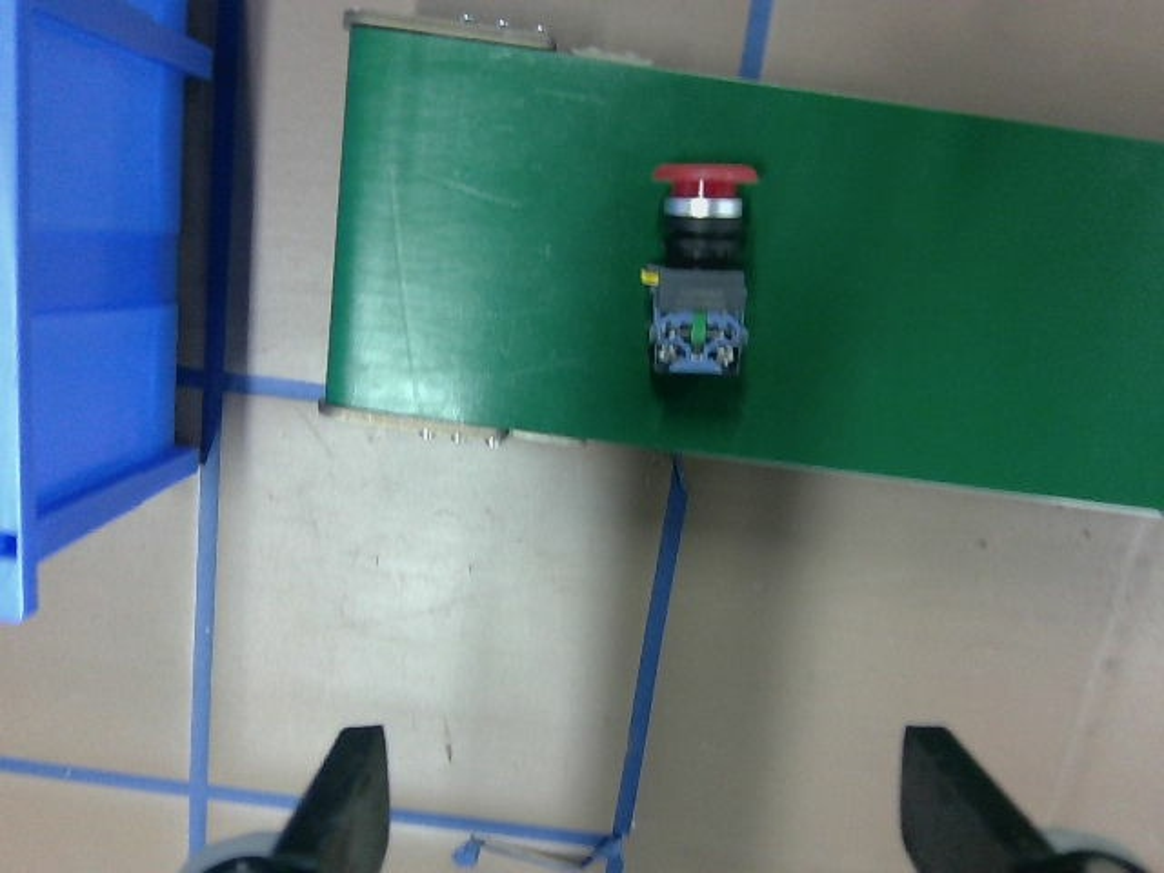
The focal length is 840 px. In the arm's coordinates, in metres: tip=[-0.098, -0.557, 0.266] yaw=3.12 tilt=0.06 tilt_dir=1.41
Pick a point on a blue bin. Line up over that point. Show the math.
Blue bin: pixel (95, 71)
Spot straight below the gripper: (619, 461)
Error right in the picture ~ -0.195 m
Error up in the picture ~ 0.171 m
Picture right, in the arm's axes = (cos(yaw), sin(yaw)) = (cos(3.12), sin(3.12)) = (-1.000, 0.022)
Picture up, in the arm's axes = (-sin(yaw), cos(yaw)) = (-0.022, -1.000)
Move = error right * picture right + error up * picture up = -0.195 * (-1.000, 0.022) + 0.171 * (-0.022, -1.000) = (0.191, -0.175) m
Goal = tip + move = (-0.098, -0.557) + (0.191, -0.175) = (0.093, -0.732) m
Length of the move = sqrt(0.191**2 + (-0.175)**2) = 0.259 m
Lined up before moving (within 0.02 m)? 0.259 >= 0.02, so no
